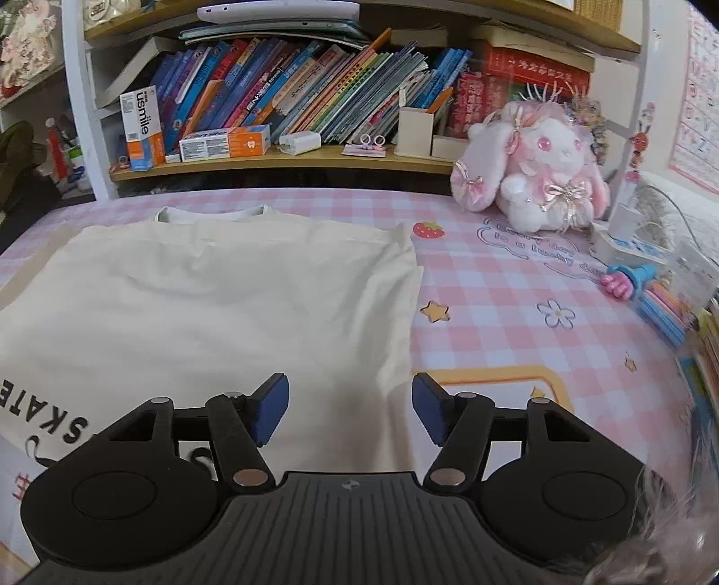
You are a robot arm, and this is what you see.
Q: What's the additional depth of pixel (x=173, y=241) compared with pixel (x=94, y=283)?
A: 55 mm.
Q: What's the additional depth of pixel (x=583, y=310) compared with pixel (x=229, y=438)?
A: 214 mm.
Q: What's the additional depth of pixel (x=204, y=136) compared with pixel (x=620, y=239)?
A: 119 mm.
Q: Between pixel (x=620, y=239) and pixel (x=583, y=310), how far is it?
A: 167 mm.
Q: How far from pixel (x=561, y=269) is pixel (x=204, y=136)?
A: 544 mm.
